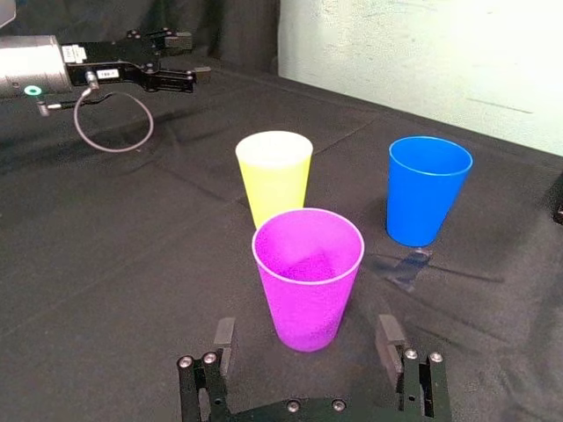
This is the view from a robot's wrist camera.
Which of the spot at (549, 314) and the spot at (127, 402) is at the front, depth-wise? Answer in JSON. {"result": "spot at (127, 402)"}
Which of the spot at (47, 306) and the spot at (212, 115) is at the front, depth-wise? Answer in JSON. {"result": "spot at (47, 306)"}
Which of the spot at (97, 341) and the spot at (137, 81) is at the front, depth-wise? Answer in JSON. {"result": "spot at (97, 341)"}
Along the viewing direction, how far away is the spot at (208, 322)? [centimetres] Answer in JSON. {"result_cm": 25.5}
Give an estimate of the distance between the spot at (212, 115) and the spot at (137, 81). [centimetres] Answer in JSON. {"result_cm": 17.4}
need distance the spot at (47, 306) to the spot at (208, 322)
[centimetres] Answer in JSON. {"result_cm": 13.1}
